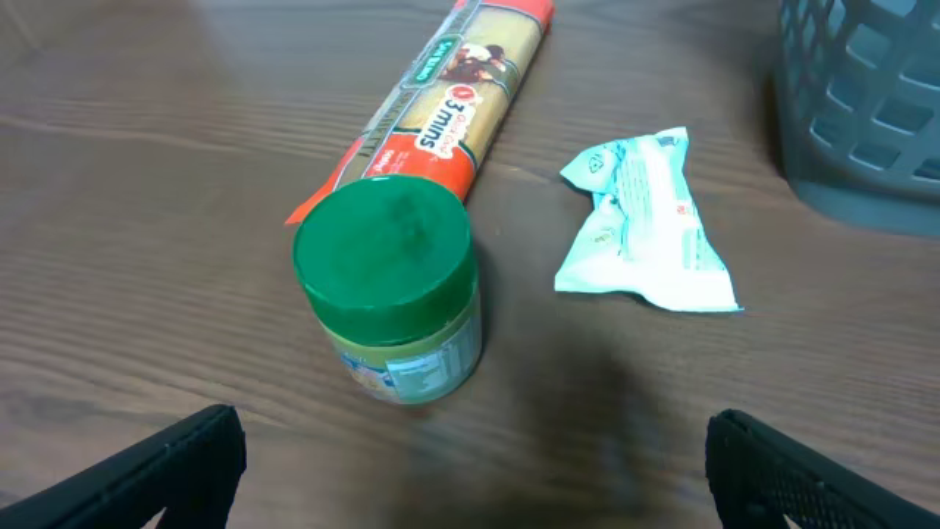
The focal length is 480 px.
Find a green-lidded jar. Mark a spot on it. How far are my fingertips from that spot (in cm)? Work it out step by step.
Where the fingertips would meet: pixel (468, 434), depth ≈ 9.5 cm
Green-lidded jar: pixel (384, 243), depth ≈ 17.1 cm
Ahead = object depth - fingertip depth = 17.1 - 9.5 = 7.6 cm
Right of the fingertips ≈ -3.1 cm
Down from the fingertips ≈ -4.2 cm
Distance = √(ahead² + right² + down²) = √(7.6² + (-3.1)² + (-4.2)²) = 9.2 cm
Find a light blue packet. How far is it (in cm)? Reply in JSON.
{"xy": [641, 252], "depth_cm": 22.2}
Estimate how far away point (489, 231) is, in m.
0.283
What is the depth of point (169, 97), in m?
0.399
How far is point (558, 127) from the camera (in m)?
0.343
